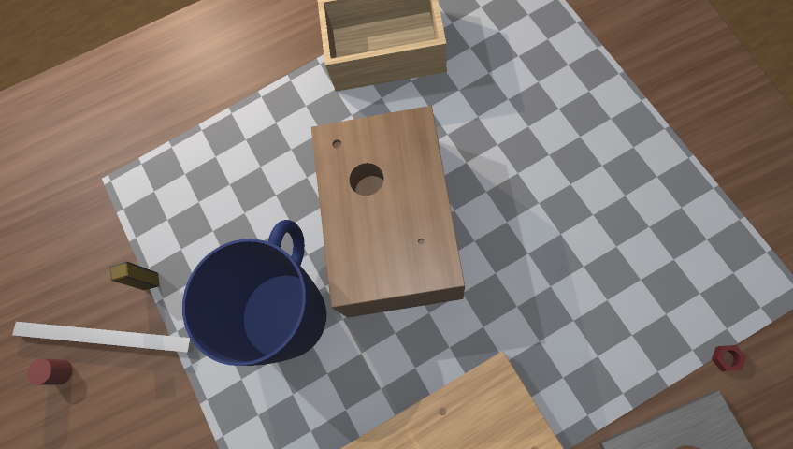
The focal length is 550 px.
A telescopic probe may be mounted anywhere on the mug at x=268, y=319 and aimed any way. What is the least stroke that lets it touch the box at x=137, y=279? ~8 cm
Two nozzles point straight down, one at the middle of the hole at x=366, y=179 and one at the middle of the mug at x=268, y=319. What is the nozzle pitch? ~13 cm
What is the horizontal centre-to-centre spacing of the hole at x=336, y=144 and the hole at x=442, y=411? ~22 cm
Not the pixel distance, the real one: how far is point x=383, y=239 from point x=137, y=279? ~22 cm
